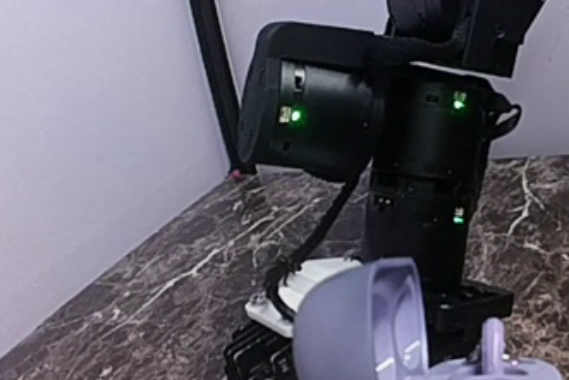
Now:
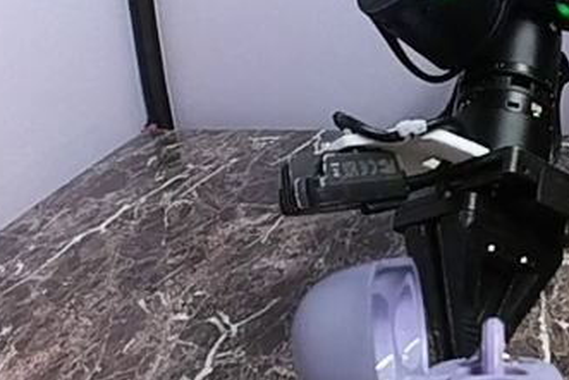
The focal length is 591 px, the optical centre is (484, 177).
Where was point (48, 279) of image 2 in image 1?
[145, 322]
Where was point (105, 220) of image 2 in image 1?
[196, 265]
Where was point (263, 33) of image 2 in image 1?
hidden
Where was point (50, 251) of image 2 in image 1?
[145, 297]
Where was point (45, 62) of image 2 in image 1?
[127, 119]
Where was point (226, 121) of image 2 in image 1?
hidden
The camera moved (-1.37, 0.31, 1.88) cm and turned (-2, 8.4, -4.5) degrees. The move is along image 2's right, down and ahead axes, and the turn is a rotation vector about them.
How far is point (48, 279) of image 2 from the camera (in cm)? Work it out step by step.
Match in image 1: (145, 322)
Lens distortion: too large to triangulate
Depth by eye: about 42.1 cm
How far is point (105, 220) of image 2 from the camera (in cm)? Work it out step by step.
Match in image 1: (196, 265)
Lens distortion: too large to triangulate
Depth by eye: about 52.3 cm
